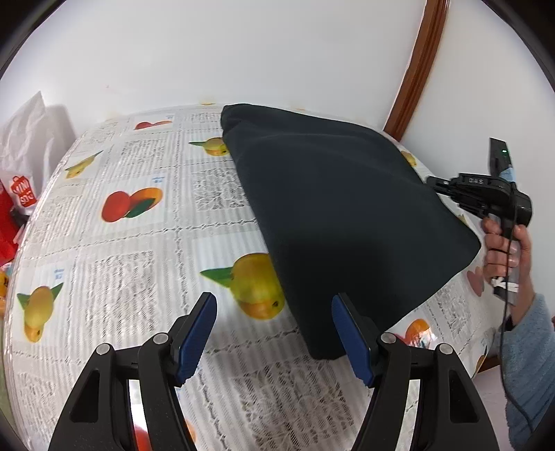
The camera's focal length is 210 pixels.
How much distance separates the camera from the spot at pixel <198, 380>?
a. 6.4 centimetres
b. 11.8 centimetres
b
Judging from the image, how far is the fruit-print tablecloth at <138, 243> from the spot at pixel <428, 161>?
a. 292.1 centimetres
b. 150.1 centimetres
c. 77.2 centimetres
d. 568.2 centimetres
c
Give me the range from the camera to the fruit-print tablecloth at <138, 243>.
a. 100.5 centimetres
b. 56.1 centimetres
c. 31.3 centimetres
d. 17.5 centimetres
d
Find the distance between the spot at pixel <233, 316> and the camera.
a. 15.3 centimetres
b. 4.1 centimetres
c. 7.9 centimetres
a
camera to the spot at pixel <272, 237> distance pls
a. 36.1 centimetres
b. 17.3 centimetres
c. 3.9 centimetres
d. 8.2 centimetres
b
